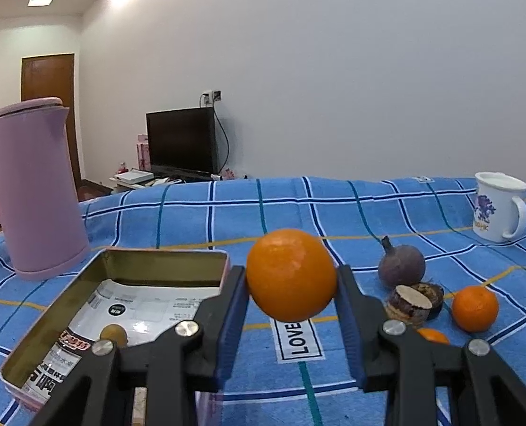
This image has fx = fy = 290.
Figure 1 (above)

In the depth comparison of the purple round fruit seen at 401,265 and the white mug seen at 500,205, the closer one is the purple round fruit.
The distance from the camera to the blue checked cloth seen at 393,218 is 430 millimetres.
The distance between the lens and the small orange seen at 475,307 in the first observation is 191 millimetres.
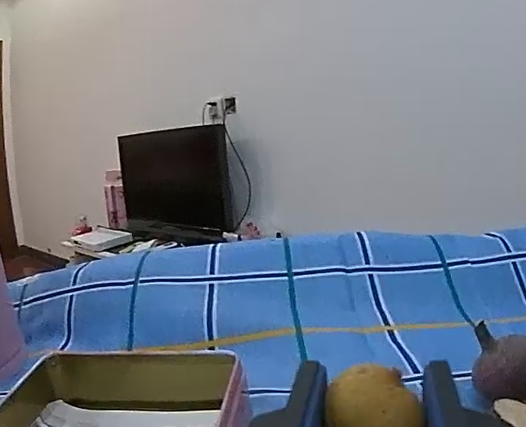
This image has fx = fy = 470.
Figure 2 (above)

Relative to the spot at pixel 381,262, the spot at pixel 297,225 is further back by 1388 millimetres.
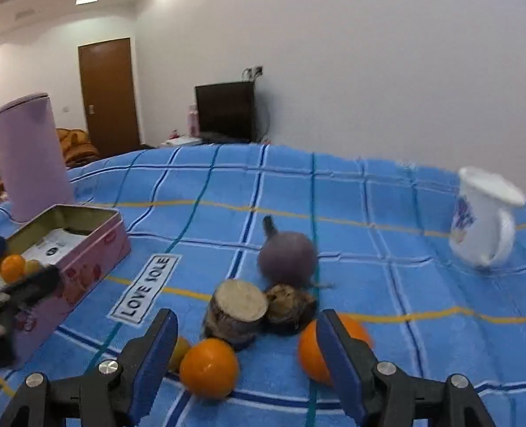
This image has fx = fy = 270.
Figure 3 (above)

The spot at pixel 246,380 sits 148 millimetres from the camera.
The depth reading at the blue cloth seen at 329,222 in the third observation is 331 millimetres.
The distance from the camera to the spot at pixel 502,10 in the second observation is 1192 millimetres.
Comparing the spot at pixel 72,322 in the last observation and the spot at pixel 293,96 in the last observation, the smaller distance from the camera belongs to the spot at pixel 72,322 in the last observation.
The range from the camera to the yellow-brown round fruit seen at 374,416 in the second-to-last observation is 97 millimetres.
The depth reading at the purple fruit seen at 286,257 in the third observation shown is 207 millimetres.
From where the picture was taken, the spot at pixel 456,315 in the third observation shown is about 171 millimetres away.
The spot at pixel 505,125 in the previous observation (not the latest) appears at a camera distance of 1254 millimetres.
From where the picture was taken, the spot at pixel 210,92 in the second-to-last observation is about 2051 millimetres away.
